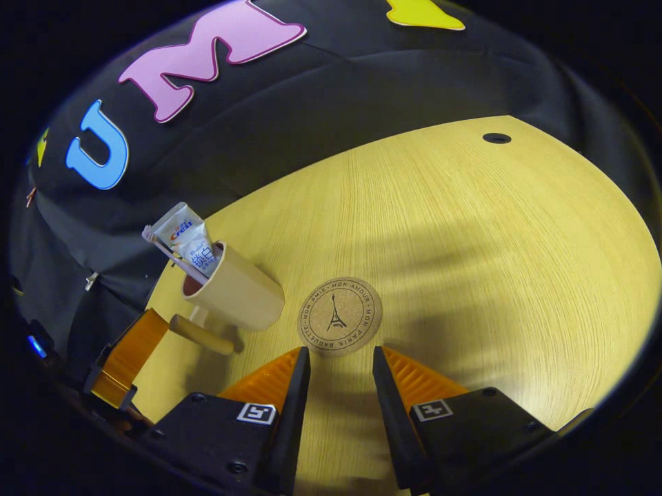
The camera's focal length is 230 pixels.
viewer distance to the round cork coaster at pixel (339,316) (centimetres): 20.4
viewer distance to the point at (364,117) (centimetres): 38.0
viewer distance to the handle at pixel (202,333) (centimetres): 19.0
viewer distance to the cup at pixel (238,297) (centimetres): 20.3
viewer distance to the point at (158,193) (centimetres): 49.5
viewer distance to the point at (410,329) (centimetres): 16.3
